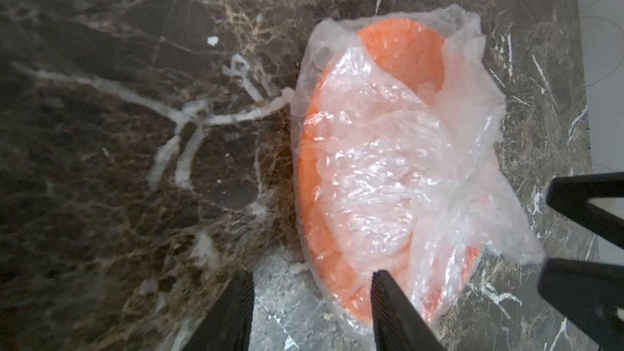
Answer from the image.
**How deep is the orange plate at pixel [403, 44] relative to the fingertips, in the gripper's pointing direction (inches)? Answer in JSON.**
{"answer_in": 2.9}

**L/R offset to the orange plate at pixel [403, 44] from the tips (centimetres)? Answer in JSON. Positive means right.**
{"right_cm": 4.7}

